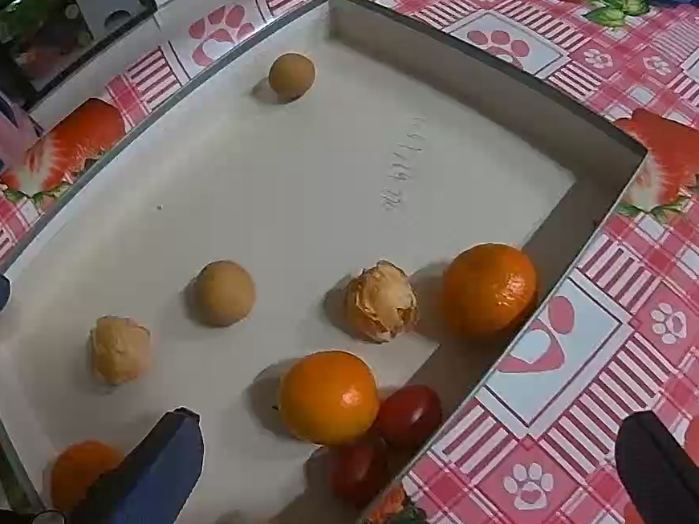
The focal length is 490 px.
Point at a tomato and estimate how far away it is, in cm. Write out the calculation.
Position in the image: (408, 415)
Endpoints: (384, 440), (433, 391)
Span in pixels = √((433 − 384)² + (440 − 391)²) = 69 px
True span ≈ 2.5 cm
Distance from the camera = focal length × true span ÷ span in pixels = 490 × 2.5 ÷ 69 = 17.8 cm
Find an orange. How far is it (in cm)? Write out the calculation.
Position in the image: (328, 400)
Endpoints: (278, 398), (378, 398)
Span in pixels = 378 − 278 = 100 px
True span ≈ 3.5 cm
Distance from the camera = focal length × true span ÷ span in pixels = 490 × 3.5 ÷ 100 = 17.1 cm
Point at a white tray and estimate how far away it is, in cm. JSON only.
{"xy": [417, 150], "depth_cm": 23.9}
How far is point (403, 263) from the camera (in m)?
0.21
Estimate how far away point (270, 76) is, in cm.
25.6
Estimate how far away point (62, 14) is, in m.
0.99
